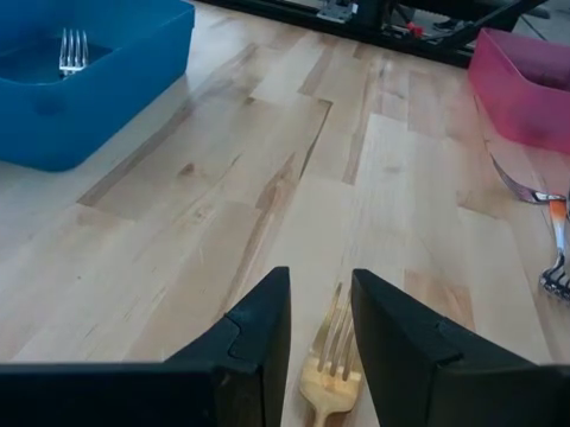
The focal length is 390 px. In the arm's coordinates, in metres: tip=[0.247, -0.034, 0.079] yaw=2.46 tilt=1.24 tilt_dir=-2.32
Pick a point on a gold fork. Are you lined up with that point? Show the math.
Gold fork: pixel (330, 361)
Spot straight below the gripper: (269, 422)
Gap right in the image ≈ 0.029 m
Gap up in the image ≈ 0.029 m
Image right, in the arm's axes = (cos(yaw), sin(yaw)) = (cos(2.46), sin(2.46)) = (-0.777, 0.630)
Image up, in the arm's axes = (-sin(yaw), cos(yaw)) = (-0.630, -0.777)
Move = gap right × image right + gap up × image up = 0.029 × (-0.777, 0.630) + 0.029 × (-0.630, -0.777) = (-0.041, -0.004) m
New position = tip + move = (0.247, -0.034) + (-0.041, -0.004) = (0.206, -0.038) m
Distance to move = √((-0.041)² + (-0.004)²) = 0.041 m
Lined up (within 0.02 m)? 0.041 ≥ 0.02, so no
